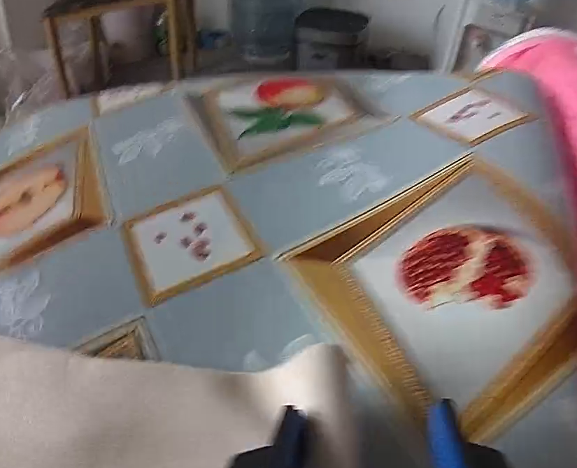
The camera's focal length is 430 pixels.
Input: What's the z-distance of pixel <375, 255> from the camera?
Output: ~8.2 inches.
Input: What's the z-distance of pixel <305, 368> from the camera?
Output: ~5.3 inches.
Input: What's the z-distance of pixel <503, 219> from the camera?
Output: ~7.9 inches.
